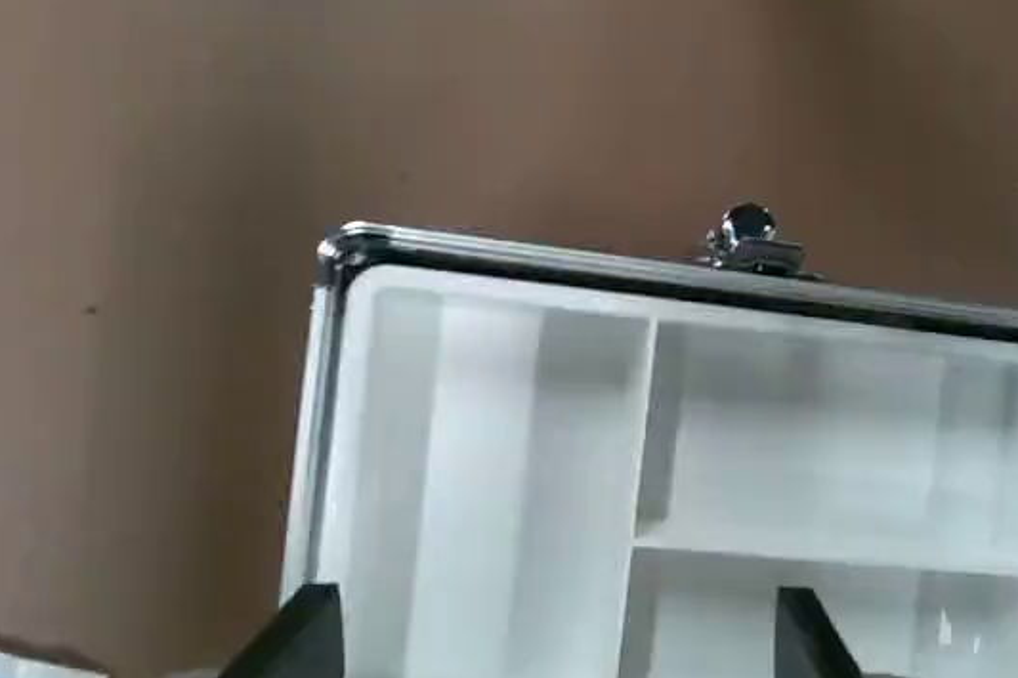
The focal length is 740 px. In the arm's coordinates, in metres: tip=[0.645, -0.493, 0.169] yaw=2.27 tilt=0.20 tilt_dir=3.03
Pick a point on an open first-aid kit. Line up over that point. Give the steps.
Open first-aid kit: at (713, 520)
Going straight down, the gripper lands at: (543, 515)
Gap right in the picture: about 0.056 m
Gap up in the picture: about -0.003 m
Picture right, in the arm's axes = (cos(yaw), sin(yaw)) = (cos(2.27), sin(2.27)) = (-0.644, 0.765)
Picture up, in the arm's axes = (-sin(yaw), cos(yaw)) = (-0.765, -0.644)
Move = gap right * picture right + gap up * picture up = 0.056 * (-0.644, 0.765) + (-0.003) * (-0.765, -0.644) = (-0.034, 0.045) m
Goal = tip + move = (0.645, -0.493) + (-0.034, 0.045) = (0.611, -0.448) m
Length of the move = sqrt((-0.034)^2 + 0.045^2) = 0.056 m
Lined up before the move (within 0.02 m)? 0.056 >= 0.02, so no
